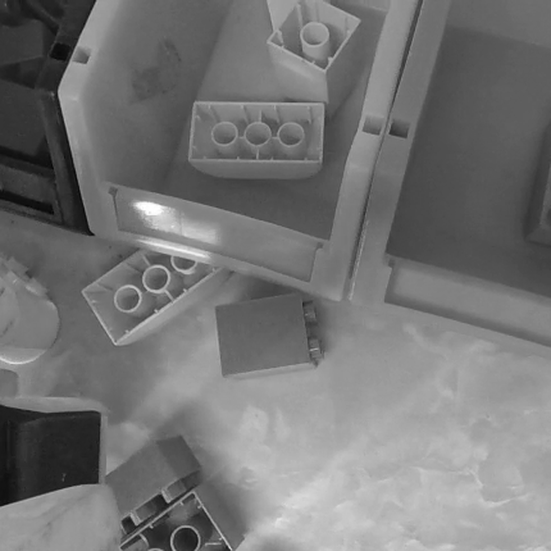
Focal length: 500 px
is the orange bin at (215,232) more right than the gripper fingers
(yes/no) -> No
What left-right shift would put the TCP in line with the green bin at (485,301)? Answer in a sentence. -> Relative to the jaws, the side-to-side position of the green bin at (485,301) is 5.5 cm to the right.
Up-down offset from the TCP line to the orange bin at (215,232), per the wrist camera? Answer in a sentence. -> In tool coordinates, the vertical delta from the gripper's pointing axis to the orange bin at (215,232) is 1.2 cm up.
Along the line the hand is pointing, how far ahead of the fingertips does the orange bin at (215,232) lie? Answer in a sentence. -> Along the tool axis, the orange bin at (215,232) sits beyond the tool tip by 14.0 cm.
